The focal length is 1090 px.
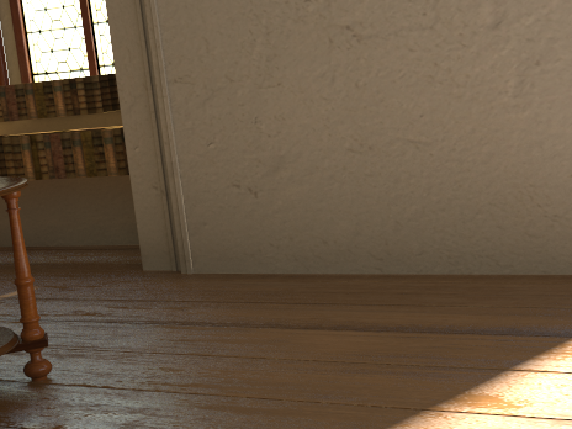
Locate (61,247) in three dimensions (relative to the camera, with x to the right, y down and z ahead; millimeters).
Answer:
(-1942, 280, 9694)

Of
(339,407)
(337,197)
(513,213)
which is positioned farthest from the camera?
(337,197)

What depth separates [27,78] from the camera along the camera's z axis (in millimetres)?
9494

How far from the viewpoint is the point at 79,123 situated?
9.37m

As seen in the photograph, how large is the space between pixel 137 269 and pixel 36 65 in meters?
2.38

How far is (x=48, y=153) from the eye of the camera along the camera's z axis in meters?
8.72

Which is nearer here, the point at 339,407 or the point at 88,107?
the point at 339,407

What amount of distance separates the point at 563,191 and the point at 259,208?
211 centimetres

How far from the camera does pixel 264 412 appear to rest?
4.53 meters

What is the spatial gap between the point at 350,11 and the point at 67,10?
338 centimetres

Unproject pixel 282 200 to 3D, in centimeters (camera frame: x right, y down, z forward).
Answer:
(-2, -9, 720)

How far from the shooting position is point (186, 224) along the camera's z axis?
7.67m

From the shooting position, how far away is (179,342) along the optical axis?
587 cm

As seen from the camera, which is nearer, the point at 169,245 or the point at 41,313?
the point at 41,313

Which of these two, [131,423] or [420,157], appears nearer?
[131,423]

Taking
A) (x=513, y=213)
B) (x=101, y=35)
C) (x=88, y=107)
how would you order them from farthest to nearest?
(x=101, y=35)
(x=88, y=107)
(x=513, y=213)

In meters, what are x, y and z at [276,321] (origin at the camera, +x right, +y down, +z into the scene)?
(-0.05, 0.58, 6.04)

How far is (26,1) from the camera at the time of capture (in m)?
9.42

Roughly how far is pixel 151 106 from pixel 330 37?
5.23ft

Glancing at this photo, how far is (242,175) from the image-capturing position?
7.34 metres

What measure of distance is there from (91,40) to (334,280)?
3.38 metres

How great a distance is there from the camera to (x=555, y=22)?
5.98m

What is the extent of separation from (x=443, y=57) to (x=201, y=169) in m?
1.97
